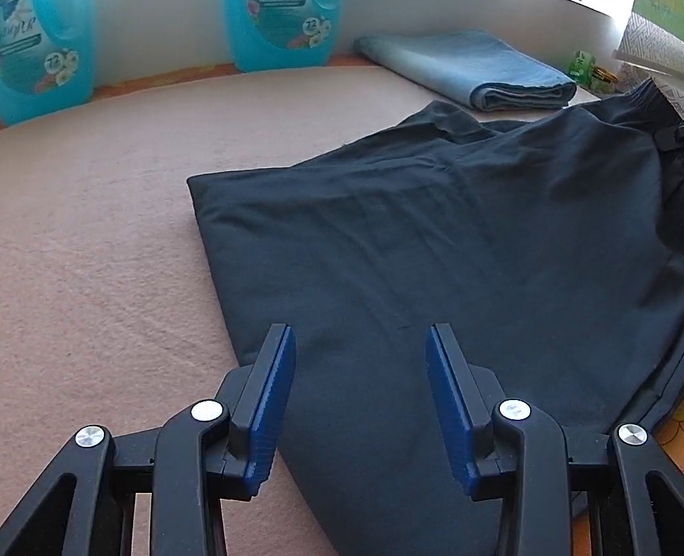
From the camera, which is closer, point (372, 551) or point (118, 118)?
point (372, 551)

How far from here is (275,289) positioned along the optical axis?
0.197 metres

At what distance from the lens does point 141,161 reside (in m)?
0.289

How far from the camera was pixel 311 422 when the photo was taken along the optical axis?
5.98 inches

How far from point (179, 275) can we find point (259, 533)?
139mm

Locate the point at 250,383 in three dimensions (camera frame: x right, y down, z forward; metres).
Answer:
(-0.022, 0.025, 0.092)

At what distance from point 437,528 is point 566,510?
0.090m

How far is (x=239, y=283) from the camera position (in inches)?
7.80

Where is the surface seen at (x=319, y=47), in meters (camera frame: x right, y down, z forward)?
(-0.034, -0.307, 0.481)

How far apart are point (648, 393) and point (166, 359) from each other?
9.31 inches

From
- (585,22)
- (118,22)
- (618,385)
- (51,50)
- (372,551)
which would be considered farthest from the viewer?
(585,22)

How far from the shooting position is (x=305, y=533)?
12.6cm

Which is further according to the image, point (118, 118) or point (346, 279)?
point (118, 118)

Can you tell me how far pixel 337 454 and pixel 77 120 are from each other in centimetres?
42.0

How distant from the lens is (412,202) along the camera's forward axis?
24.4 cm

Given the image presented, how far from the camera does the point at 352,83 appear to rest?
1.471 feet

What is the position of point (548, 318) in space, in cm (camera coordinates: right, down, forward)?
(10.9, 2.4, 19.5)

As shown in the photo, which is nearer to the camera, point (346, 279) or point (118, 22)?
point (346, 279)

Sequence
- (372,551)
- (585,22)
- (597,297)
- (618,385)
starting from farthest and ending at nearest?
1. (585,22)
2. (597,297)
3. (618,385)
4. (372,551)

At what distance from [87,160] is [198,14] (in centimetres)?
28.8

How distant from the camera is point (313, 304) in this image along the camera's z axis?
0.192 m

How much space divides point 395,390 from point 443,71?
1.395ft

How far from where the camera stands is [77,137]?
31.8 cm
